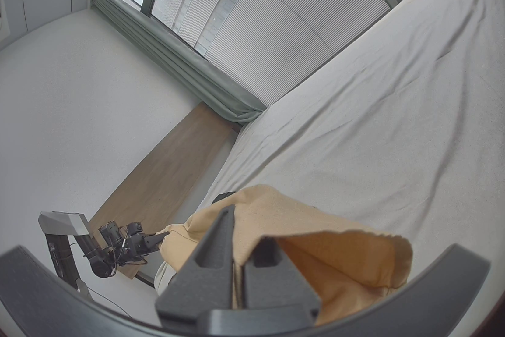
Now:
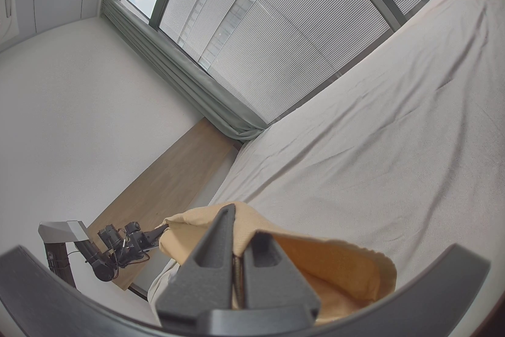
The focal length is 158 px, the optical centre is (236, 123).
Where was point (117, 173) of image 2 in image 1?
[117, 161]
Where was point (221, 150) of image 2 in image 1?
[221, 133]
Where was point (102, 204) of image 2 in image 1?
[104, 194]
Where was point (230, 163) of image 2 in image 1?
[230, 146]
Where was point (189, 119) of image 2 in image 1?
[187, 104]
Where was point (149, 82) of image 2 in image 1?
[145, 69]
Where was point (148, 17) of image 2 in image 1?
[140, 4]
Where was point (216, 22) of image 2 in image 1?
[210, 4]
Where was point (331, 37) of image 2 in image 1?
[328, 15]
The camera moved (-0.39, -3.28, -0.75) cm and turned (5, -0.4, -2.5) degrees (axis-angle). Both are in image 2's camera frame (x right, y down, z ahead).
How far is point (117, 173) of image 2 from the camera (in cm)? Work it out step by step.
Same point in image 1: (117, 161)
Lens distortion: too large to triangulate
Estimated depth: about 87.1 cm
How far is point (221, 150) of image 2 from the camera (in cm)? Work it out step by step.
Same point in image 1: (221, 133)
Lens distortion: small
With the camera's turn undone = (221, 133) rotated by (-5, 0.4, 2.5) degrees = (221, 146)
Parallax in y = 146 - 150 = -4 px, too small to triangulate
Estimated depth: about 140.6 cm
